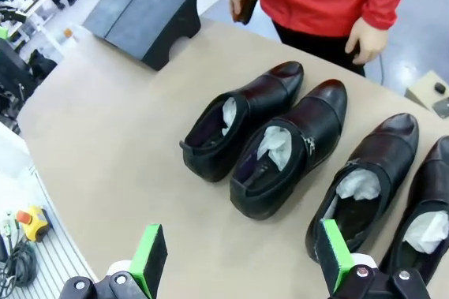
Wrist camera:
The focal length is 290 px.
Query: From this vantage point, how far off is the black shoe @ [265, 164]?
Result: 43.0cm
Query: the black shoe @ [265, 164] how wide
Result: 9.4cm
